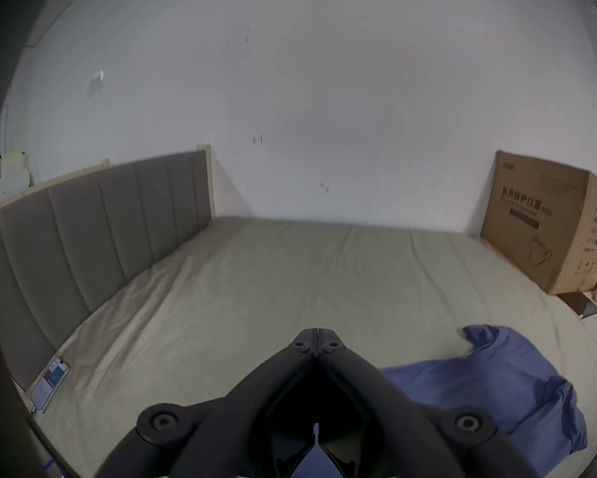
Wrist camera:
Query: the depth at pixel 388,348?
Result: 39.5 cm
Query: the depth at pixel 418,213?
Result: 101.8 cm
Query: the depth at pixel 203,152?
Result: 97.2 cm
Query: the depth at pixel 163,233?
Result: 73.9 cm
